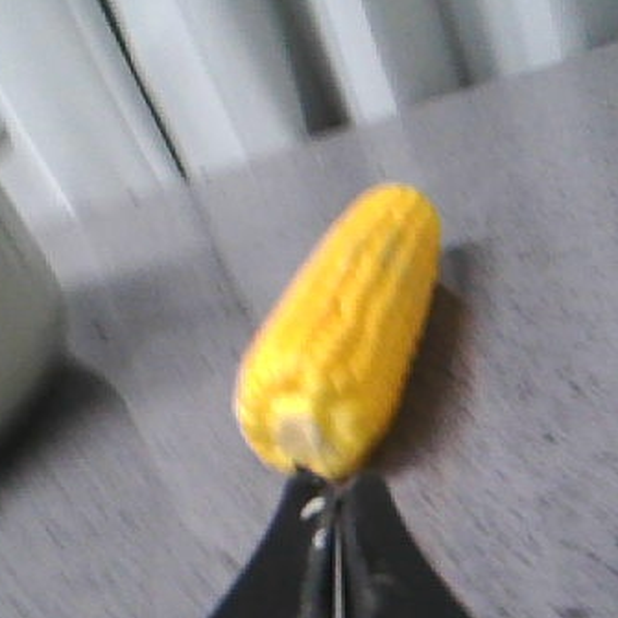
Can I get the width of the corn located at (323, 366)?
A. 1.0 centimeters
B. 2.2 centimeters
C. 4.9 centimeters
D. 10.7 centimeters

C. 4.9 centimeters

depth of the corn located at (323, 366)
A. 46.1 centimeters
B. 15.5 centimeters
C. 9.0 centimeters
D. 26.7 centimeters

D. 26.7 centimeters

